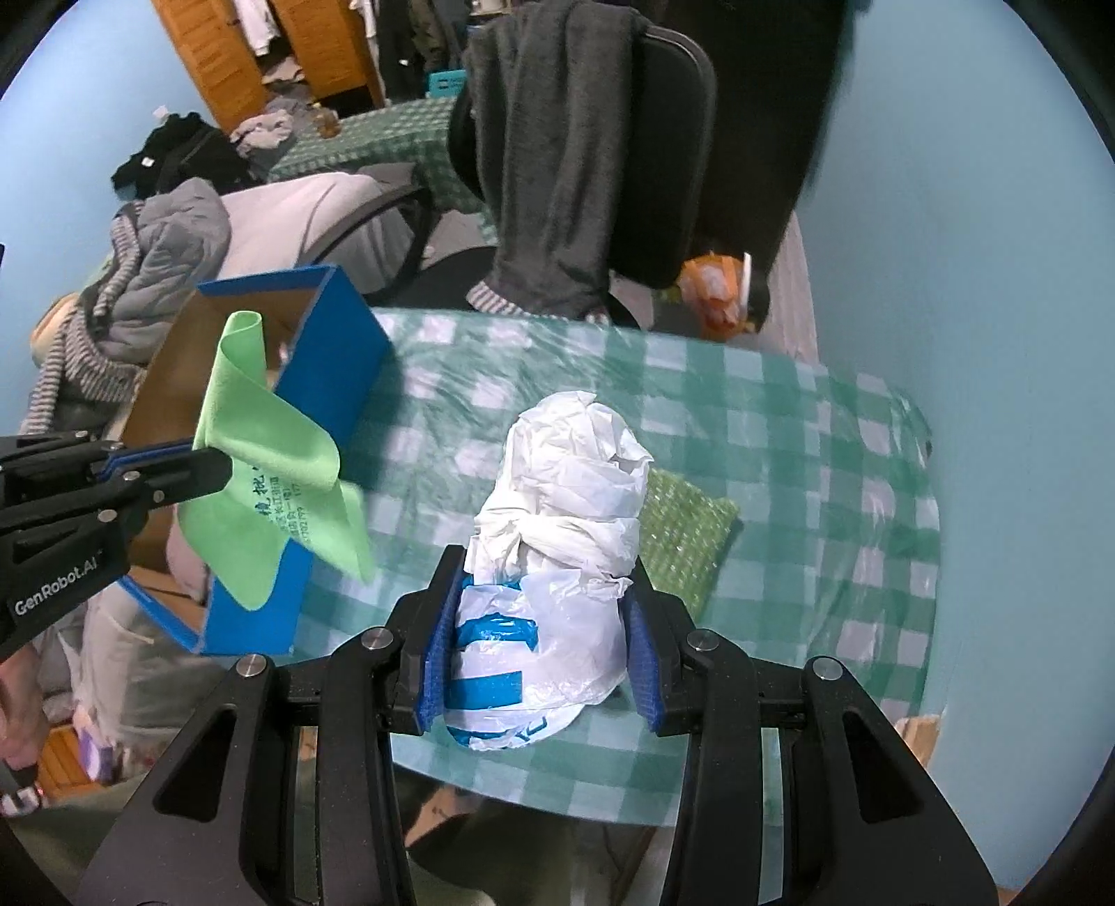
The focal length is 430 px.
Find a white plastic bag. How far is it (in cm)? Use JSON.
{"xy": [540, 649], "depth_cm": 9.0}
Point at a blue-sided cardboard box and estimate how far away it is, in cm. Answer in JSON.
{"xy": [311, 309], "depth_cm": 26.8}
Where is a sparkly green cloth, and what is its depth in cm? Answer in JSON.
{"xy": [683, 527], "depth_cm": 28.2}
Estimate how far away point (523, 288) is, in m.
0.66
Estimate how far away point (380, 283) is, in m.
1.21
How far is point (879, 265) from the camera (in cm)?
41.1
